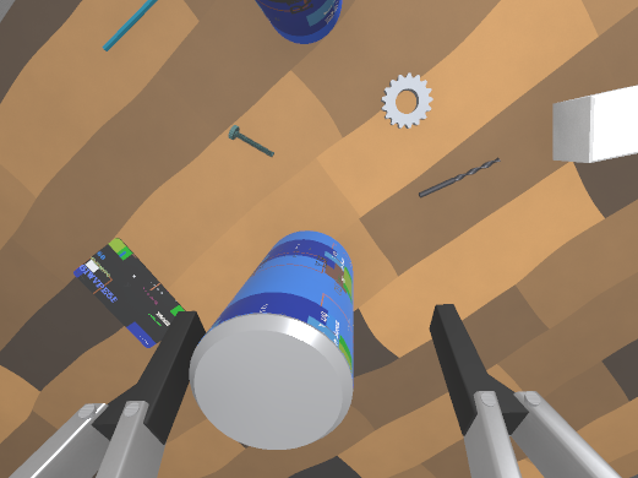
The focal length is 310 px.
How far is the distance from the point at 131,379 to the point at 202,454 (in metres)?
0.10

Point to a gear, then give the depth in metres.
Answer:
(418, 93), 0.184 metres

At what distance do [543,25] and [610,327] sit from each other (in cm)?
22.1

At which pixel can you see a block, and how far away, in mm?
(607, 124), 153 mm

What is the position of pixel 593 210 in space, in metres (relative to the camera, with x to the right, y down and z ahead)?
(0.190, -0.020, 0.198)

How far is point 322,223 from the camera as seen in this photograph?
223mm

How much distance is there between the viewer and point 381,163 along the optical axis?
0.21 meters

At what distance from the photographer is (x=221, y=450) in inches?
11.89

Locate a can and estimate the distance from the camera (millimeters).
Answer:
(282, 348), 112 millimeters

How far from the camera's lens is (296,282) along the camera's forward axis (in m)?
0.14

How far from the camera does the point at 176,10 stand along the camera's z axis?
0.19 metres

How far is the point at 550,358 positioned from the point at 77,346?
1.313 ft

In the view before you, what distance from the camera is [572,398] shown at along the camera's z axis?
0.797ft

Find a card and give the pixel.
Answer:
(130, 292)

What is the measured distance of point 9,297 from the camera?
273mm

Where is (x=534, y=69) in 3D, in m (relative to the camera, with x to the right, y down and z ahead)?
(0.132, -0.103, 0.179)

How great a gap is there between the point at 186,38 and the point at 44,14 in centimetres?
8.9

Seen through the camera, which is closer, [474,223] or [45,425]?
[474,223]

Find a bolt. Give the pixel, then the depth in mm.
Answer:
(247,140), 206 mm

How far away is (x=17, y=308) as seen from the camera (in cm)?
27.5
